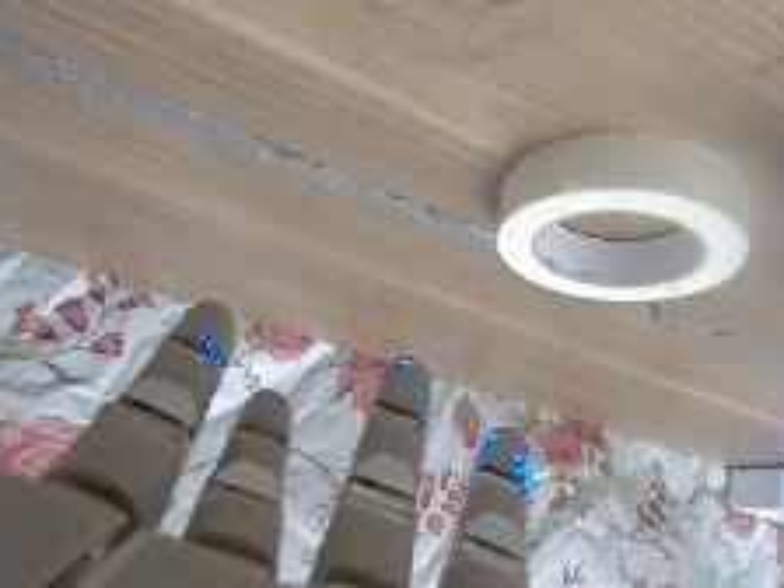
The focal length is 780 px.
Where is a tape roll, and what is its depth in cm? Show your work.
Location: (628, 173)
Opposite edges: (502, 217), (747, 217)
Apparent span = 747 - 502 = 245 px
Real span ≈ 10.1 cm
Distance = focal length × real span / apparent span = 780 × 10.1 / 245 = 32.2 cm
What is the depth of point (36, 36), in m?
0.309
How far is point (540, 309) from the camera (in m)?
0.512
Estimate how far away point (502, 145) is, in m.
0.335
